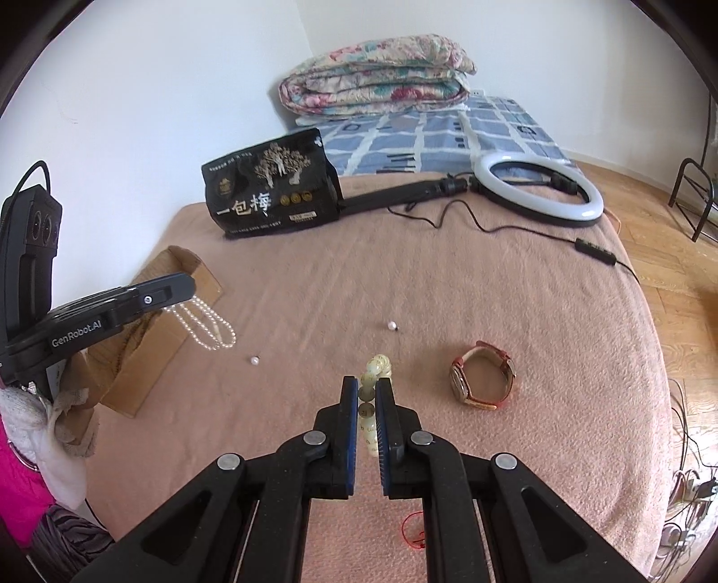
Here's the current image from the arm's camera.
(1) Tell me the distance from the viewpoint to the spot at (535, 192). Answer in metres. Roughly is fine. Leave out the unit.
Solution: 0.38
(2) Range to the spot at (493, 334), in metres? Roughly is fine. Leave out the unit.
Solution: 0.25
(3) Between the spot at (409, 289) and the spot at (396, 159), which is further from where the shot was taken?
Solution: spot at (396, 159)
(4) Depth to the spot at (427, 99), please. Answer in metres. Roughly is fine. Leave out the unit.
Solution: 0.78
(5) How much distance separates the camera from the spot at (285, 172), in metres? Roughly is fine. Leave out the unit.
Solution: 0.39
(6) What's the distance to the spot at (562, 276) from the camera position, in metres? Roughly is fine. Leave out the unit.
Solution: 0.27
(7) What is the distance between the spot at (562, 276) and the spot at (409, 289), measured point to point, in metres? Roughly is fine. Leave out the unit.
Solution: 0.20
(8) Please estimate how far the spot at (493, 334) lies from the spot at (285, 172). Answer in metres. Roughly is fine. Leave out the unit.
Solution: 0.37
